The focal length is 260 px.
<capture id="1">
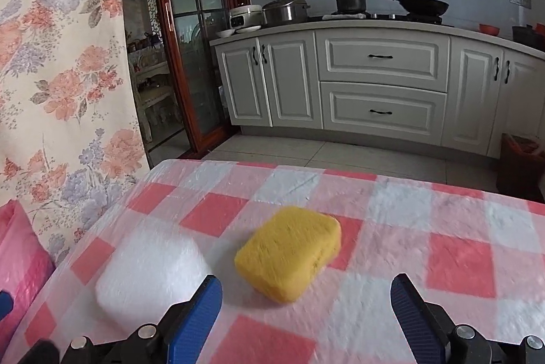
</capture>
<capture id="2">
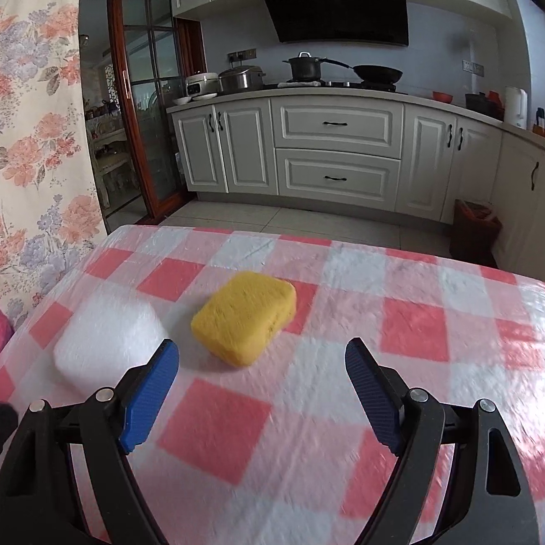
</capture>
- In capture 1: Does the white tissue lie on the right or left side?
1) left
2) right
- 1)
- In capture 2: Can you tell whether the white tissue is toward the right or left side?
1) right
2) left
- 2)
